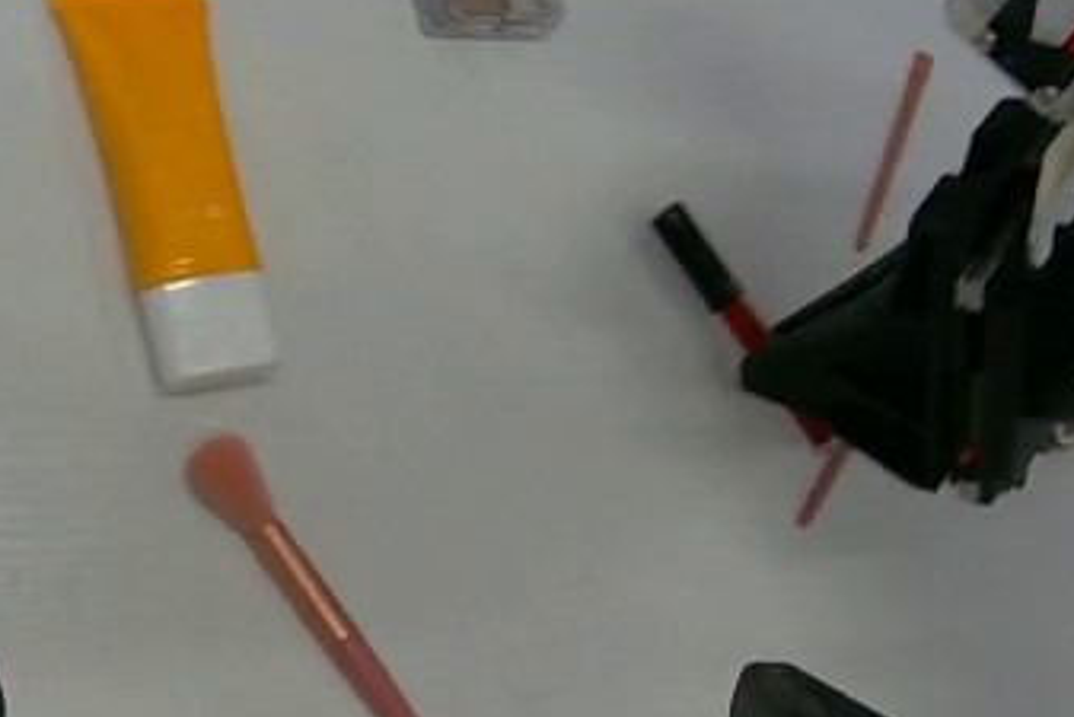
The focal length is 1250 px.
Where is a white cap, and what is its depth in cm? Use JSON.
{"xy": [208, 326], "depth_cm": 33.7}
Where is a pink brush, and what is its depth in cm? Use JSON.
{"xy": [227, 485], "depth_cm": 34.5}
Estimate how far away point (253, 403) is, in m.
0.36
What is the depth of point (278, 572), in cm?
35.2
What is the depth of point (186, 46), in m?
0.35
